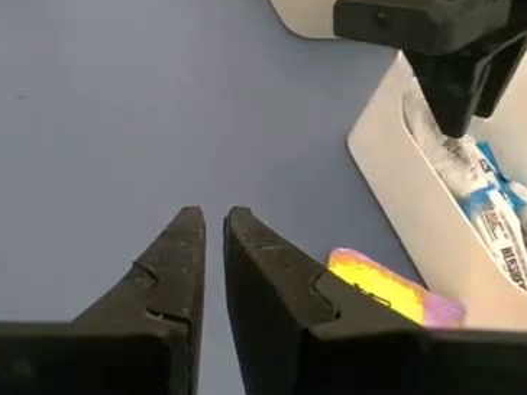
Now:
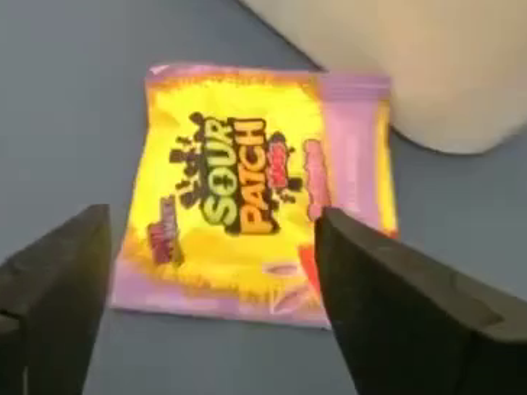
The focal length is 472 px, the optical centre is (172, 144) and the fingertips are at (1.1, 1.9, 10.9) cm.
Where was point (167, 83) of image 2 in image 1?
[342, 259]
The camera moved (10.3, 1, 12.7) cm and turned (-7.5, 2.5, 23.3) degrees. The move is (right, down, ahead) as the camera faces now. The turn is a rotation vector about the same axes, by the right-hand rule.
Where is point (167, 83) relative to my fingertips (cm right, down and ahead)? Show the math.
Match in image 1: (342, 259)
Lens distortion: small
With the camera's turn undone = (342, 259) rotated by (7.5, -2.5, -23.3) degrees = (336, 126)
Shift in x = 336 - 167 = 169 px
Pixels from centre = 336 - 172 = 164 px
Depth = (focal length * move right - pixels from centre * move ahead) / shift = (472 * 10.3 - 164 * 12.7) / 169 = (4861.6 - 2082.8) / 169 = 2778.8 / 169 = 16.4 cm
Right of the camera = (x - centre x) * depth / focal length = (167 - 172) * 16.4 / 472 = -0.2 cm
Down from the camera = (y - centre y) * depth / focal length = (83 - 144) * 16.4 / 472 = -2.1 cm
From the fingertips = (right, down, depth) - fingertips = (-0.2, -2.1, 16.4) - (1.1, 1.9, 10.9) = (-1.3, -4.0, 5.5) cm
Would the fingertips close on that exact spot? no
